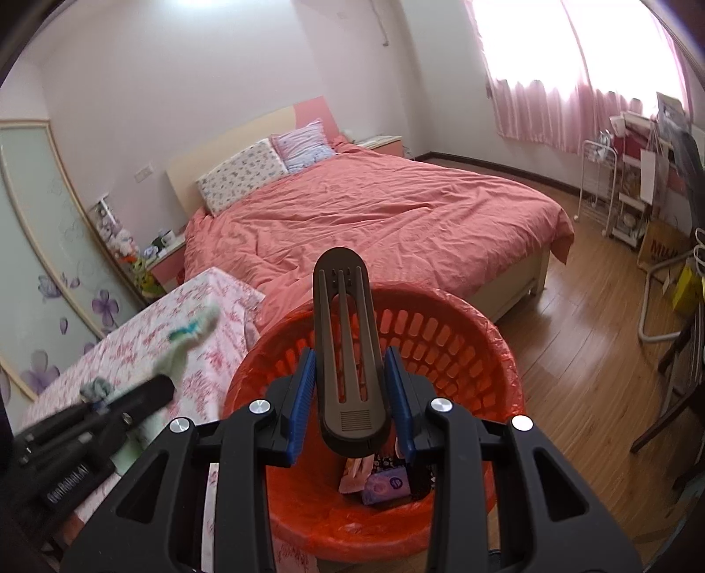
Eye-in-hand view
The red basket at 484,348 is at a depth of 21.5 cm.
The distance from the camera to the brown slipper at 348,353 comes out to 11.6 cm.
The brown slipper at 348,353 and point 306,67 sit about 260.6 cm from each other.
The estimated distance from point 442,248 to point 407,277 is 14.0 cm.
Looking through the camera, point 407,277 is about 65.8 cm away.
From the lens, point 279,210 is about 137.7 cm away.
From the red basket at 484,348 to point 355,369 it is 15.7 cm.
